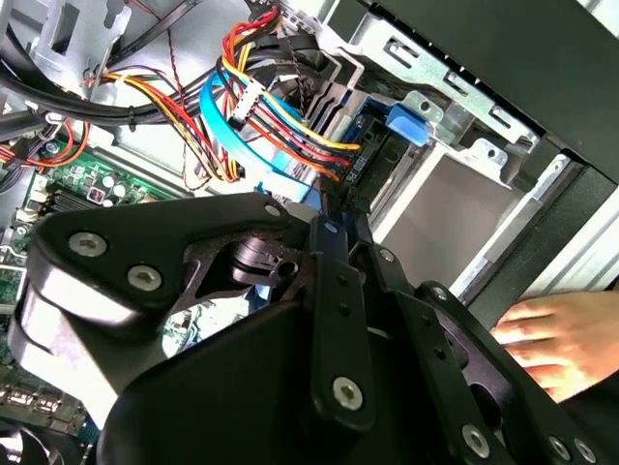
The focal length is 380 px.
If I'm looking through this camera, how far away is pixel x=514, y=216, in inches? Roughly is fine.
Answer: Roughly 6 in from the viewpoint.
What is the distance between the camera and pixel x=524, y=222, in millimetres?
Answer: Roughly 158 mm.
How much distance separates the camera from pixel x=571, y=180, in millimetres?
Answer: About 148 mm.
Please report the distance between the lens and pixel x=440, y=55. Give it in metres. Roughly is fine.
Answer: 0.13 m or so.
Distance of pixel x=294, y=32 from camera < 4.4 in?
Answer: no
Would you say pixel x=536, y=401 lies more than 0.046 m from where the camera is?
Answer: yes
